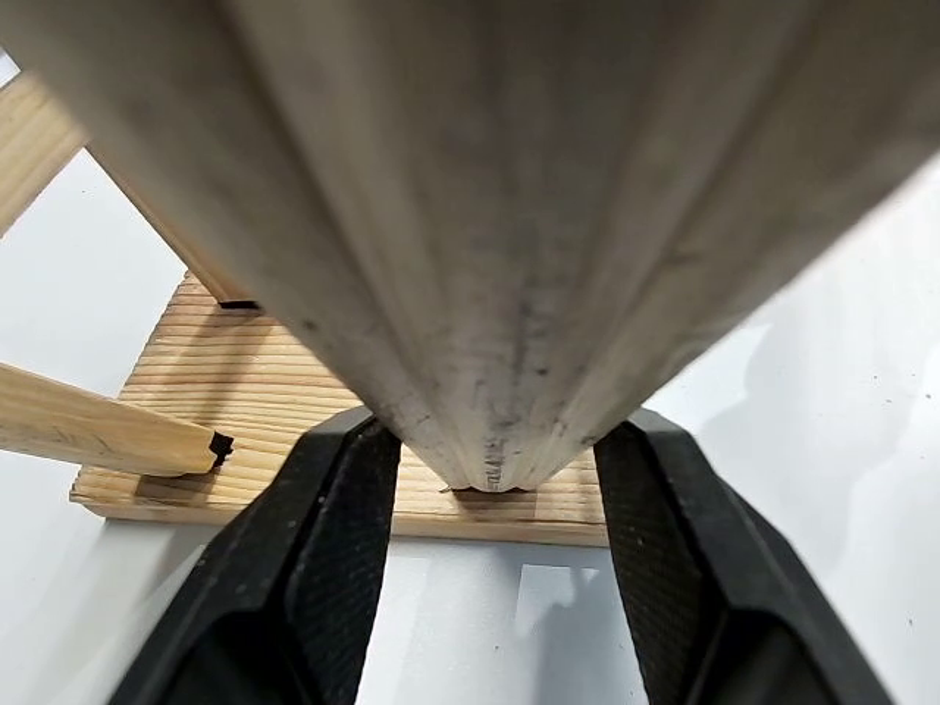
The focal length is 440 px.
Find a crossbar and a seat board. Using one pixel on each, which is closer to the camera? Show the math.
Crossbar: pixel (88, 423), depth: about 13.0 cm
Seat board: pixel (250, 367), depth: about 19.9 cm
Depths: 13.0 < 19.9
Closer to the camera: crossbar
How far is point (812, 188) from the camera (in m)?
0.04
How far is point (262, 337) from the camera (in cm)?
20.6
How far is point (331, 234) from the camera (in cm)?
3.8
